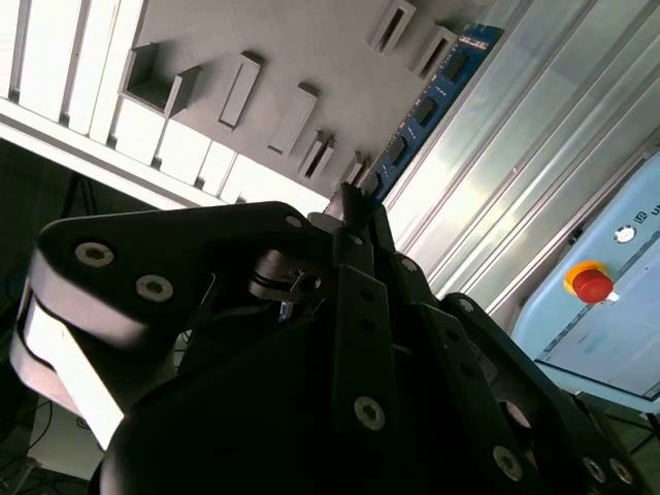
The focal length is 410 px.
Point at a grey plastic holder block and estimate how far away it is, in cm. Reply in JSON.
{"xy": [245, 71], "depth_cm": 30.1}
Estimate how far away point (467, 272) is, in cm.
40.7
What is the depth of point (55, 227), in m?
0.07
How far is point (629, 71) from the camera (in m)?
0.31
